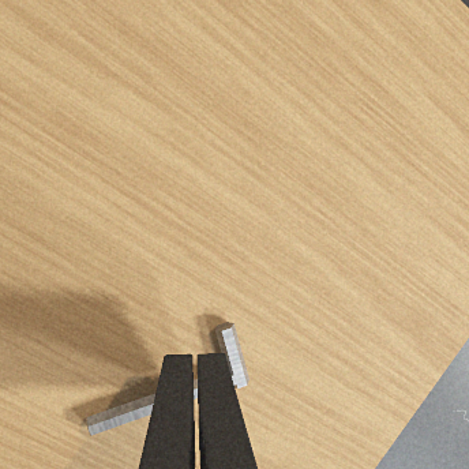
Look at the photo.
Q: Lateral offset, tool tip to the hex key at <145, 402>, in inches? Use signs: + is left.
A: +0.6
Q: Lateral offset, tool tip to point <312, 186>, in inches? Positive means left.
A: -1.4
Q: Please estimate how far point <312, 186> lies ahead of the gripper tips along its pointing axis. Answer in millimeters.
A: 36
